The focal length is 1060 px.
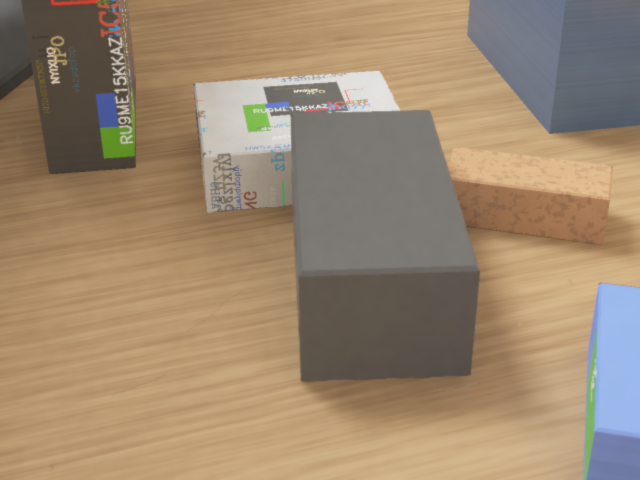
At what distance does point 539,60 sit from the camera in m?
0.49

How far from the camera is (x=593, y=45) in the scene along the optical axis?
47.1 cm

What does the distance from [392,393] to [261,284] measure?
76 mm

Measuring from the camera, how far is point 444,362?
0.34 m

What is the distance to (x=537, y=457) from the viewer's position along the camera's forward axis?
314 millimetres

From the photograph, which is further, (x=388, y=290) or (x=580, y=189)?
(x=580, y=189)

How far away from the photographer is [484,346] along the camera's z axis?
35.8 cm

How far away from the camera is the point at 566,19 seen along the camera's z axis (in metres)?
0.46

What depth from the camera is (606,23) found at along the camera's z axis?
18.38 inches

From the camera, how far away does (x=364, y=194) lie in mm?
359

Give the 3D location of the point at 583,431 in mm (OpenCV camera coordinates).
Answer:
(80, 58, 323)

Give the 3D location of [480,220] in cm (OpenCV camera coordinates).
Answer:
(6.3, -0.8, 41.9)

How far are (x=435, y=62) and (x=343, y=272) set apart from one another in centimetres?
27.0

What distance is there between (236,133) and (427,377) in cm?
14.4

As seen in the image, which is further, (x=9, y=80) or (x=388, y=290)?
(x=9, y=80)

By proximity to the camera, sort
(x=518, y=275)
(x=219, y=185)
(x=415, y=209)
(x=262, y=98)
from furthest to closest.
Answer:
(x=262, y=98) > (x=219, y=185) > (x=518, y=275) > (x=415, y=209)

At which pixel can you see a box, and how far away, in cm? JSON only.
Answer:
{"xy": [532, 194], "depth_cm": 40.7}

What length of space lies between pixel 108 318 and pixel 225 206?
81mm
